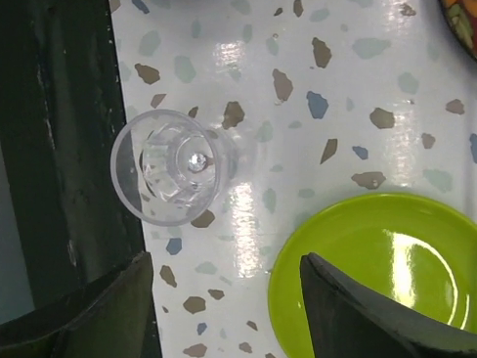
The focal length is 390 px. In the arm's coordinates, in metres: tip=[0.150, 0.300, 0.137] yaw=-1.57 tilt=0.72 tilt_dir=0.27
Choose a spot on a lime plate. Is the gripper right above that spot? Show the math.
Lime plate: pixel (392, 282)
Going straight down, the gripper lands at: (268, 205)
Offset right in the picture ≈ 0.087 m
Offset up in the picture ≈ -0.049 m
Picture right, in the arm's axes = (cos(yaw), sin(yaw)) = (cos(-1.57), sin(-1.57)) = (0.001, -1.000)
Picture up, in the arm's axes = (-sin(yaw), cos(yaw)) = (1.000, 0.001)
Move = offset right * picture right + offset up * picture up = 0.087 * (0.001, -1.000) + (-0.049) * (1.000, 0.001) = (-0.049, -0.087) m
Goal = tip + move = (0.150, 0.300) + (-0.049, -0.087) = (0.101, 0.213) m
Length of the move = sqrt((-0.049)^2 + (-0.087)^2) = 0.100 m
Lined up (within 0.02 m)? 0.100 >= 0.02, so no
